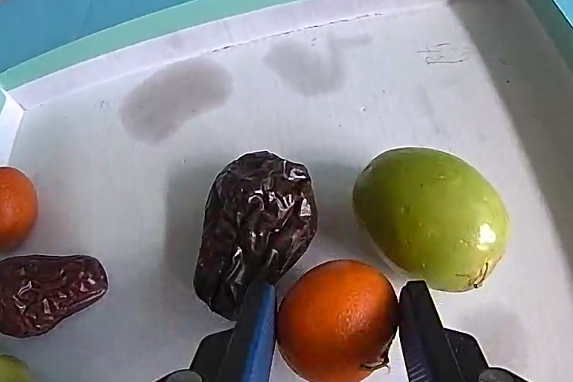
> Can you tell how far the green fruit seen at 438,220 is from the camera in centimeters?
approximately 12.3 centimeters
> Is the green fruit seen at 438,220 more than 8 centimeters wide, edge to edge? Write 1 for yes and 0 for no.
0
